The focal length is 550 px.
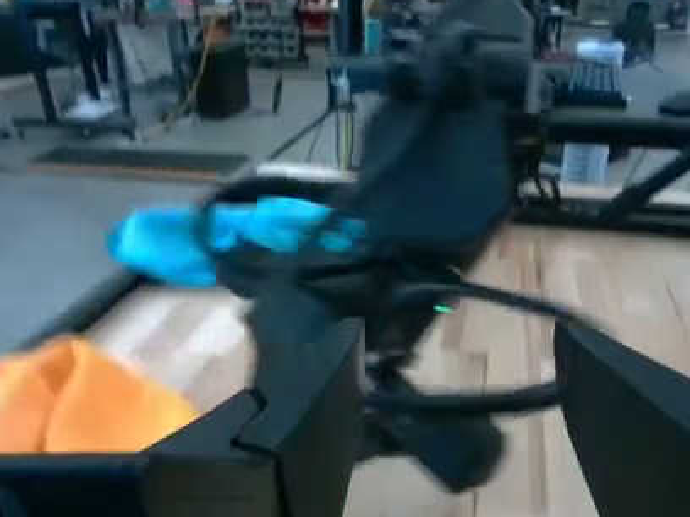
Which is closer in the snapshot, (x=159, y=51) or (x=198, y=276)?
(x=198, y=276)

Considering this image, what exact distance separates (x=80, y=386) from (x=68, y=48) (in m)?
4.478

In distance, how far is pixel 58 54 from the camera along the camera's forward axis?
415.5cm

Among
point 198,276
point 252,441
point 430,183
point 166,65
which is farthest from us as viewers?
point 166,65

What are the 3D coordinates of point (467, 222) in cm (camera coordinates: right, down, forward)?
(4.6, -1.3, 19.9)

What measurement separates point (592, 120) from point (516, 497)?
753 mm

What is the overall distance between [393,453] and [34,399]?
0.885ft

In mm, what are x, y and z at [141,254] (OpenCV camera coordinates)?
(-212, -5, 606)

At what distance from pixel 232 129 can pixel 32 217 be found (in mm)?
1657

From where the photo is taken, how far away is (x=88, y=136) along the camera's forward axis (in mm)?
4179

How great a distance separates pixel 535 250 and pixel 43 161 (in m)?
3.812

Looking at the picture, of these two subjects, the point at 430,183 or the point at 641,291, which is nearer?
the point at 430,183

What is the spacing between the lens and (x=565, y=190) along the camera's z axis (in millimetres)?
766

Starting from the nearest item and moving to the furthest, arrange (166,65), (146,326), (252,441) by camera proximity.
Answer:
(252,441) < (146,326) < (166,65)

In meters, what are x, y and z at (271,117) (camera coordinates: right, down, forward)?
(-0.578, -1.138, 4.484)

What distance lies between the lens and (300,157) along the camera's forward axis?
350.5cm

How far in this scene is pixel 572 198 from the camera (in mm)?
719

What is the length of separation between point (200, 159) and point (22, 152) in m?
1.223

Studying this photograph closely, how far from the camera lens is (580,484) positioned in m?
0.340

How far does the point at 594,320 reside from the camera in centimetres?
49.6

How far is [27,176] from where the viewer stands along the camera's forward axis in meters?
3.485

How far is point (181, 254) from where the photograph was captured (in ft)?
2.028
